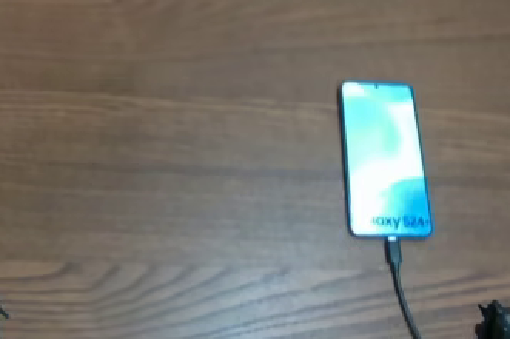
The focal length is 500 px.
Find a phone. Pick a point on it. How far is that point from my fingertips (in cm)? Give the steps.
Where the fingertips would meet: at (236, 335), depth ≈ 9.5 cm
Phone: at (389, 208), depth ≈ 44.8 cm
Ahead = object depth - fingertip depth = 44.8 - 9.5 = 35.3 cm
Right of the fingertips ≈ 13.3 cm
Down from the fingertips ≈ 1.1 cm
Straight-line distance = sqrt(ahead^2 + right^2 + down^2) = sqrt(35.3^2 + 13.3^2 + 1.1^2) = 37.7 cm
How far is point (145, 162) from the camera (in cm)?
45.3
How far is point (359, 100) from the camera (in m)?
0.49
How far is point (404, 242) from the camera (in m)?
0.45
